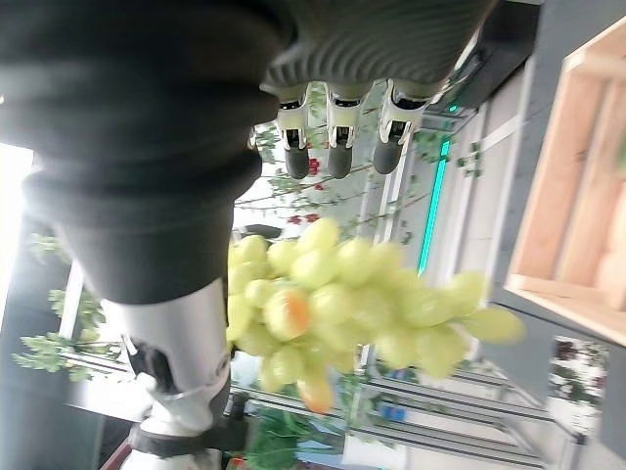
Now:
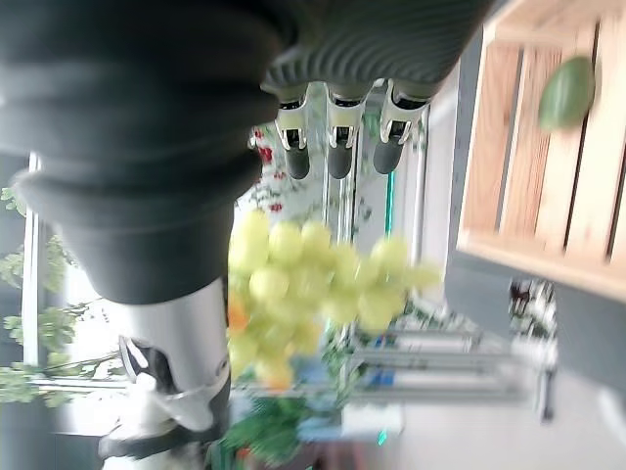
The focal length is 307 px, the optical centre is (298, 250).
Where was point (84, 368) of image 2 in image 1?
[111, 349]
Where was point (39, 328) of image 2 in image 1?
[80, 304]
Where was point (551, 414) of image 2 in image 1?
out of view
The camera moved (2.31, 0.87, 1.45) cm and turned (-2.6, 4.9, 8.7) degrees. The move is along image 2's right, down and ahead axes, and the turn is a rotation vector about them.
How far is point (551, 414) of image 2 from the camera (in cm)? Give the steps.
Same point in image 1: out of view, so can't triangulate
Estimated depth ≈ 111.0 cm
